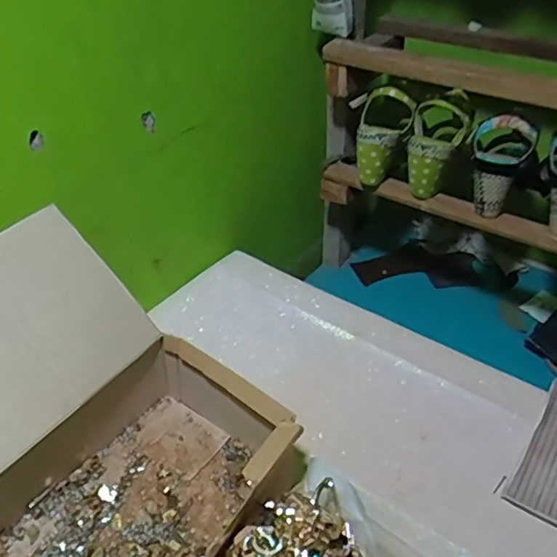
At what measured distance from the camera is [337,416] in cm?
67.5

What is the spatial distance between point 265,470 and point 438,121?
2.099 feet

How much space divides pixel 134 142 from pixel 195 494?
414mm

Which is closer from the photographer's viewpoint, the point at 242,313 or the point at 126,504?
the point at 126,504

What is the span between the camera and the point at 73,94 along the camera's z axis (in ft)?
2.014

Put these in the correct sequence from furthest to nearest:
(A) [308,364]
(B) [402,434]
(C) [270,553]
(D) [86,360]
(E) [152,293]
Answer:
(E) [152,293] > (A) [308,364] > (B) [402,434] > (D) [86,360] > (C) [270,553]

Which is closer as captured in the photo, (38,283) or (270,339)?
(38,283)

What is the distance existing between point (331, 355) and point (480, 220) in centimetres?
28.4

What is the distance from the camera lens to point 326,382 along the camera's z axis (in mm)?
716

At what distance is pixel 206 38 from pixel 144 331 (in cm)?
38.3

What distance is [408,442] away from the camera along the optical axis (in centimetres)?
65.1

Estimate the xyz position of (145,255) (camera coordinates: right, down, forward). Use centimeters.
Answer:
(-18.4, -3.2, 79.8)

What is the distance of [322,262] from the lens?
1.126m

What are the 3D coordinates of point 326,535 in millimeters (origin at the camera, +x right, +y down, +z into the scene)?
(41, 221, 498)

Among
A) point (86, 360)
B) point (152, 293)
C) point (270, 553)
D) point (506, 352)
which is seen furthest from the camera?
point (506, 352)

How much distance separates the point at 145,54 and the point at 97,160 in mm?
137

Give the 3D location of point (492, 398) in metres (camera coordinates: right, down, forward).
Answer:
(0.256, 0.144, 0.692)

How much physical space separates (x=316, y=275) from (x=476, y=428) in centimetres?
52.7

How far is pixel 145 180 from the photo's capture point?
2.467 ft

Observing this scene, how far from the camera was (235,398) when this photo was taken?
0.608 meters

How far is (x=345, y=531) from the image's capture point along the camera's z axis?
1.734 ft

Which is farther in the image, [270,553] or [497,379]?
[497,379]

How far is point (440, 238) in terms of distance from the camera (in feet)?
3.766
